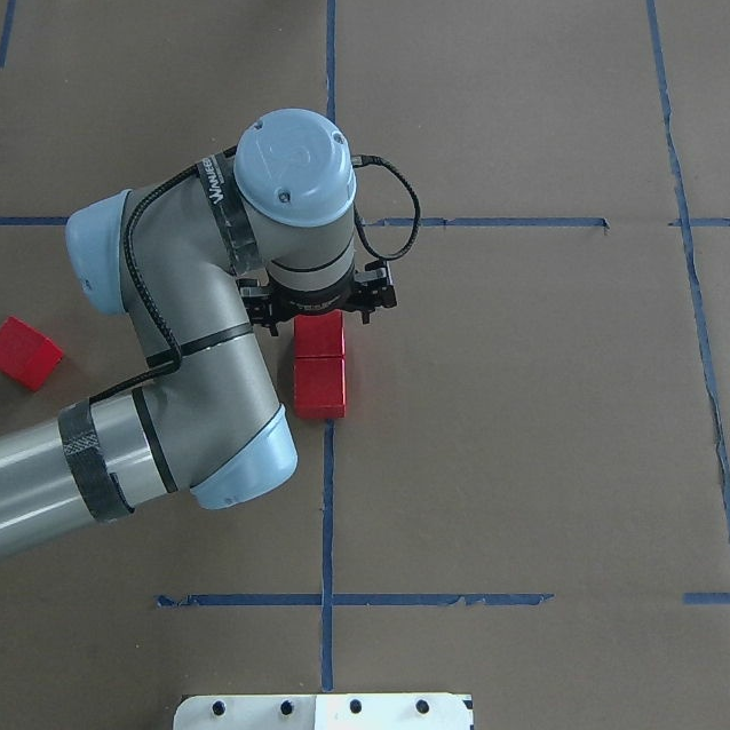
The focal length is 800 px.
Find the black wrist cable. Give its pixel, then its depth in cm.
(357, 160), 92.8 cm
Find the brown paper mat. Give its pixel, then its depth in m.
(722, 374), 0.835 m
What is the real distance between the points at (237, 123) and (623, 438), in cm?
55.7
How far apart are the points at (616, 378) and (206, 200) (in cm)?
50.5
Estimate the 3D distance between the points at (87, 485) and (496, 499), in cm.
43.1
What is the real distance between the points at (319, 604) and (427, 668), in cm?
11.4
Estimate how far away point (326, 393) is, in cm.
77.7
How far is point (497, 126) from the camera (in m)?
0.942
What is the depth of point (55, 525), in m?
0.500
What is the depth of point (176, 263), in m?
0.519
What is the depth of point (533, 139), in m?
0.939
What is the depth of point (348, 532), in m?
0.781
